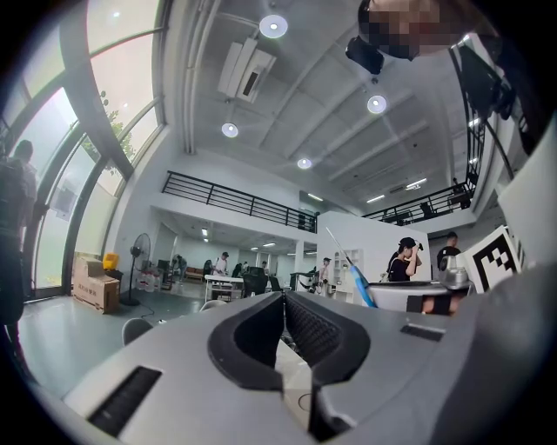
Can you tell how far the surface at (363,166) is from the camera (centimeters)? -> 500.0
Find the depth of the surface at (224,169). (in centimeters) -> 427.6
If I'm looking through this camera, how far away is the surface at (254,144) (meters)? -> 4.743
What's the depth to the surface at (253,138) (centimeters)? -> 448.3
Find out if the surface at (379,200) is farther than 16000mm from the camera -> No
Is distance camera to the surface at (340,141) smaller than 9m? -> Yes
